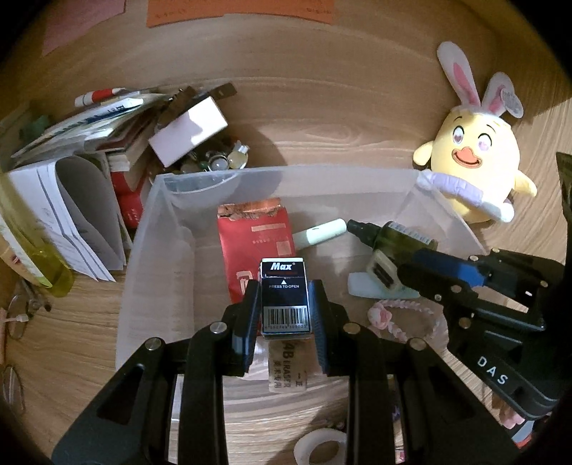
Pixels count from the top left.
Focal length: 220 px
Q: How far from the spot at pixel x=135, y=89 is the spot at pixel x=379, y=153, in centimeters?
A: 36.0 centimetres
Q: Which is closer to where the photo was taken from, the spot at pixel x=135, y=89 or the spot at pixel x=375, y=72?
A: The spot at pixel x=135, y=89
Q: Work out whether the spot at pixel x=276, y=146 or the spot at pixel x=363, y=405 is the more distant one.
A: The spot at pixel x=276, y=146
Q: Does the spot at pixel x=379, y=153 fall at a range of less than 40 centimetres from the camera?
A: Yes
